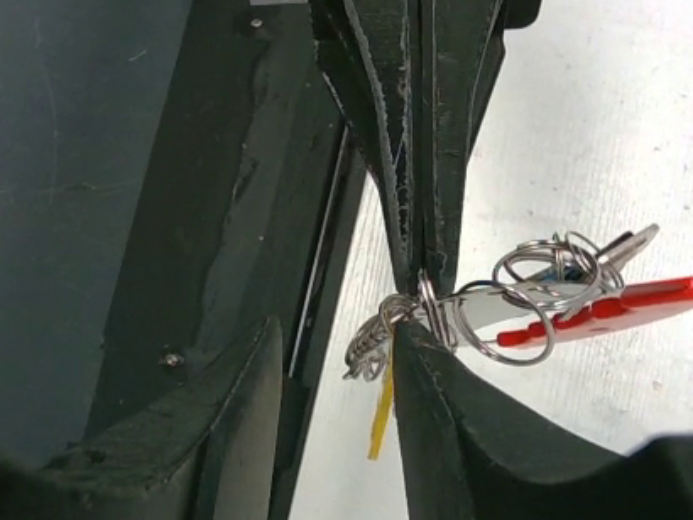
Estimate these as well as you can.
What's the camera depth reading for the point at column 629, row 392, in centimeters? 37.9 cm.
Estimate the camera's range to the point at column 261, row 463. Give it in centimeters. 11.6 cm.
Camera distance of the point at column 479, row 360, in centimeters? 40.0 cm.
